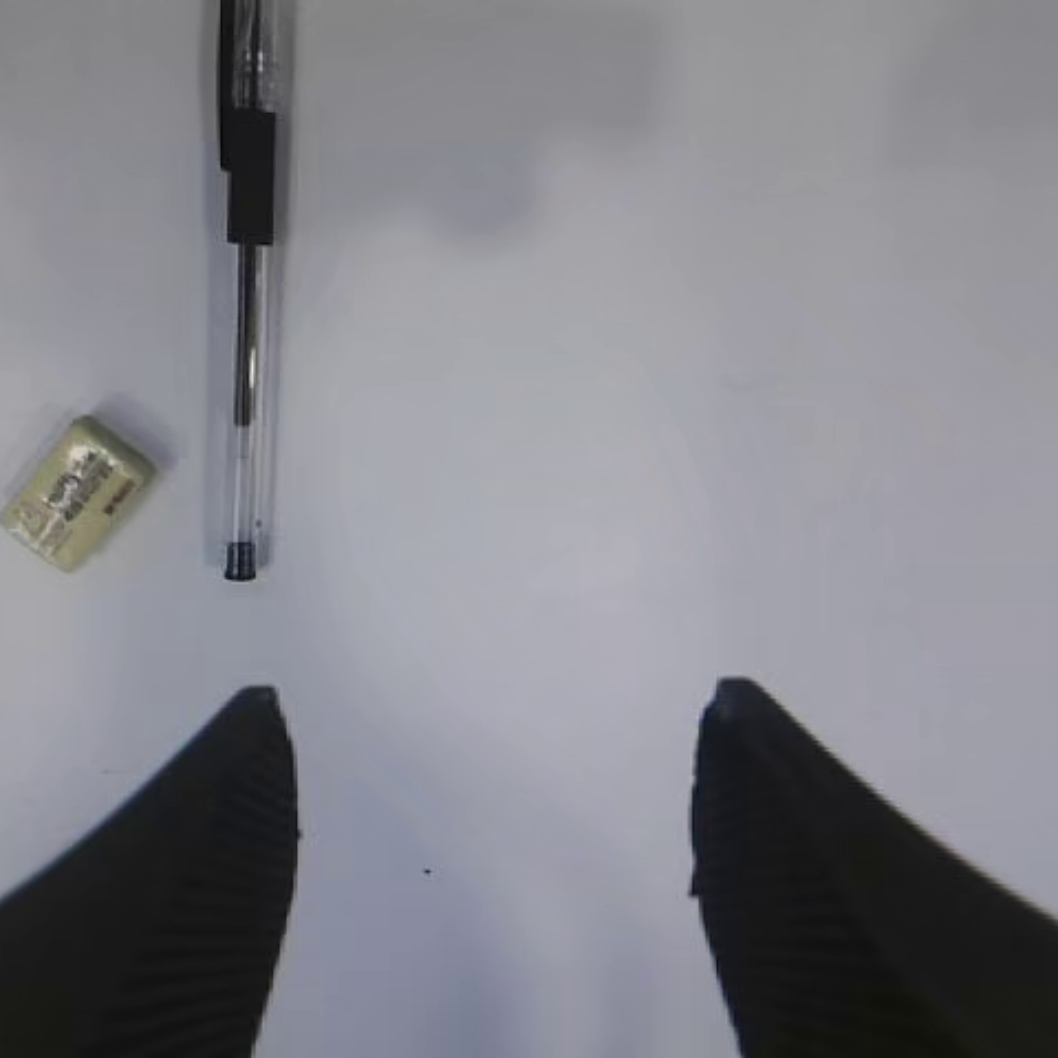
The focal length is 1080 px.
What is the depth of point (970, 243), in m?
0.262
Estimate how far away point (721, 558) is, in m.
0.280
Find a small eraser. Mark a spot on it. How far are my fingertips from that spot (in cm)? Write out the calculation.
Where the fingertips would meet: at (490, 714), depth ≈ 12.1 cm
Small eraser: at (91, 479), depth ≈ 26.0 cm
Forward = object depth − fingertip depth = 26.0 − 12.1 = 13.9 cm
Right of the fingertips ≈ -9.7 cm
Down from the fingertips ≈ -2.7 cm
Total distance = √(forward² + right² + down²) = √(13.9² + (-9.7)² + (-2.7)²) = 17.2 cm
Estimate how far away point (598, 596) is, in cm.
28.2
